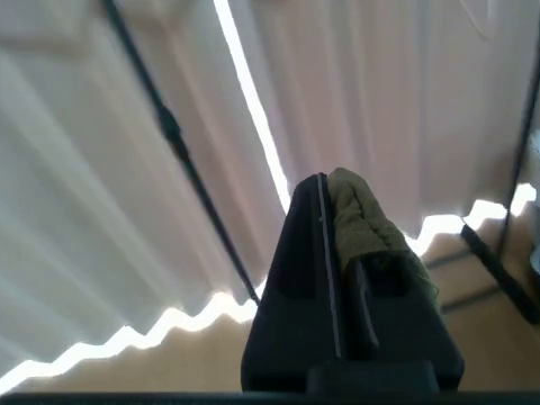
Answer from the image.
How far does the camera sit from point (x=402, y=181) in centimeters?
About 111.6 centimetres.
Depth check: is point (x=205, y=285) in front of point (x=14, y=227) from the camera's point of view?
No.
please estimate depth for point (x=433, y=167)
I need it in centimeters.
About 111.3 centimetres.
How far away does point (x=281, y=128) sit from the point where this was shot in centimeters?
About 90.1 centimetres.
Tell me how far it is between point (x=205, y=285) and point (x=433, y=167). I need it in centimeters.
About 84.9 centimetres.
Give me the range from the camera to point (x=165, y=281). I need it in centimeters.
About 118.5 centimetres.
